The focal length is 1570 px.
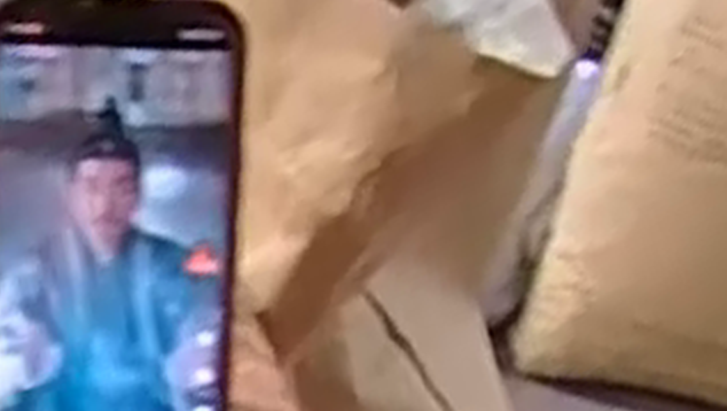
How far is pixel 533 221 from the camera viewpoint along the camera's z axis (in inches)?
62.15

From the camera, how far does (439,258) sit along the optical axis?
92.2cm

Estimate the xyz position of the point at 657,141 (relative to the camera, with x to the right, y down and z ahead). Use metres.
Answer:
(0.254, -0.056, 1.413)

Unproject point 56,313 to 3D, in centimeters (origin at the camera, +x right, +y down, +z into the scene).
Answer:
(-8.7, 3.1, 44.1)

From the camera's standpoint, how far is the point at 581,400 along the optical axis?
1594 mm

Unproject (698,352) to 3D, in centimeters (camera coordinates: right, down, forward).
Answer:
(31.3, 13.9, 152.3)

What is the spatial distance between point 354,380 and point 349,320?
31 millimetres

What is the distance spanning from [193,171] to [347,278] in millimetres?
148

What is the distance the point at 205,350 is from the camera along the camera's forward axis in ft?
1.49

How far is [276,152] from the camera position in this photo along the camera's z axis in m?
0.58

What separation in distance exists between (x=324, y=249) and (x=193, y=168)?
136 millimetres

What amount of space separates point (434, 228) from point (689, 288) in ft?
2.04

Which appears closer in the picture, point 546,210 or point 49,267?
point 49,267

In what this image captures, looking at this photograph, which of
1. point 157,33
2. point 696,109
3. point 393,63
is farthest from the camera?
point 696,109

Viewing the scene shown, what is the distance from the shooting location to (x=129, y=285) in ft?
1.46

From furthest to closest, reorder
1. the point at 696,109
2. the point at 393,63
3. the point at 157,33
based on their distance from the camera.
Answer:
the point at 696,109, the point at 393,63, the point at 157,33

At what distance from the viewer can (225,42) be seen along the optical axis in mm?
441

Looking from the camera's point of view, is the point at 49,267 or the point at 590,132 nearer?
the point at 49,267

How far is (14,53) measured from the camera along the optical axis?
0.43 metres

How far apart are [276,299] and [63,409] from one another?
0.15m

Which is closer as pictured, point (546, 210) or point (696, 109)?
point (696, 109)

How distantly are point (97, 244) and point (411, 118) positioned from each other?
14.1 cm

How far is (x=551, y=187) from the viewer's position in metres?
1.57
